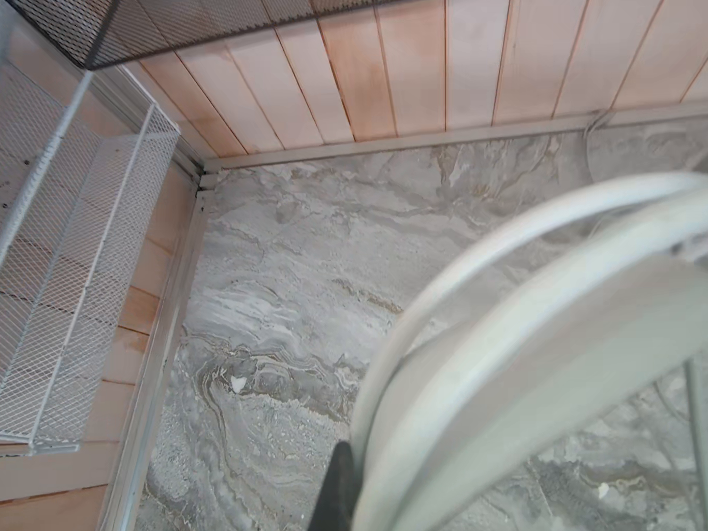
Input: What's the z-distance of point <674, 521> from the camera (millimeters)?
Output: That's 289 millimeters.
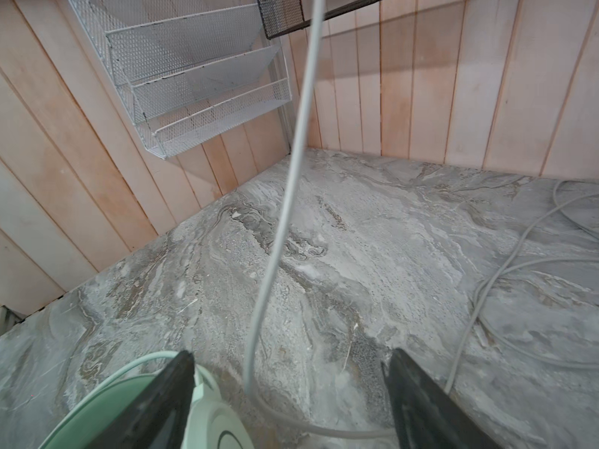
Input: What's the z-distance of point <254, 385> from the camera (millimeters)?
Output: That's 240 millimeters.
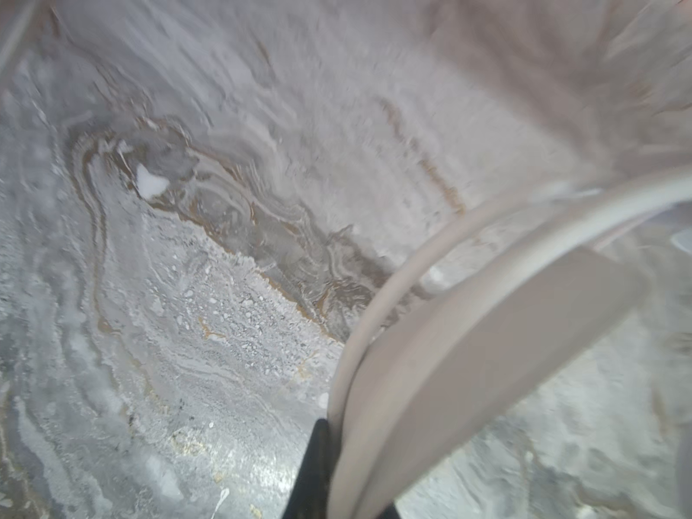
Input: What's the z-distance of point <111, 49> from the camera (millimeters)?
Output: That's 189 millimeters.
